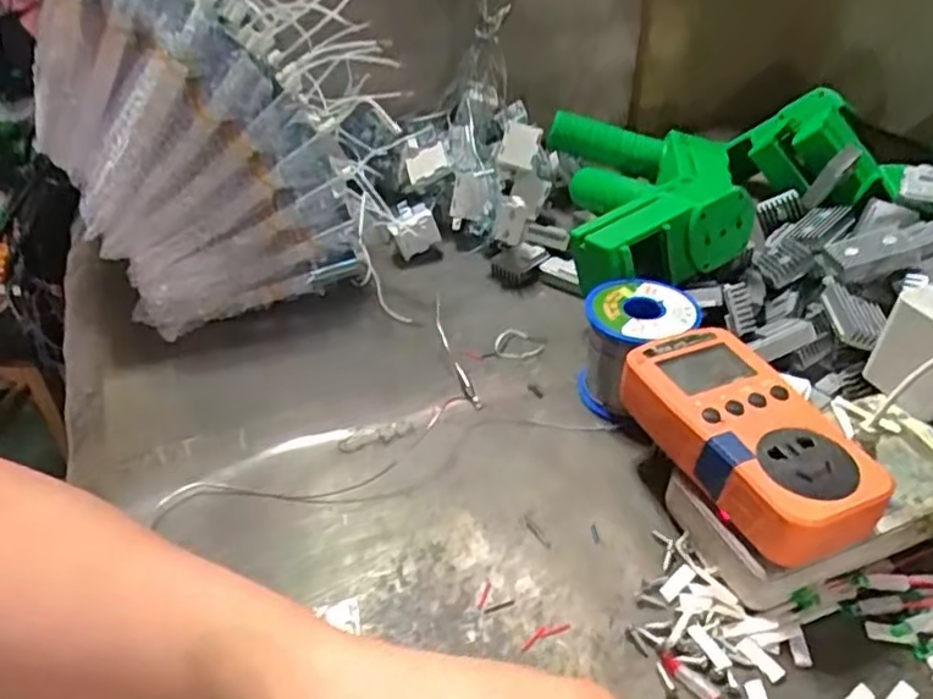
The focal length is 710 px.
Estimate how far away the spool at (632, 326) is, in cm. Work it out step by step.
Edge pixels: (618, 279), (618, 418)
Physical span ~ 8.5 cm
Apparent span = 418 - 279 = 139 px
Distance from the camera = focal length * physical span / apparent span = 710 * 8.5 / 139 = 43.4 cm
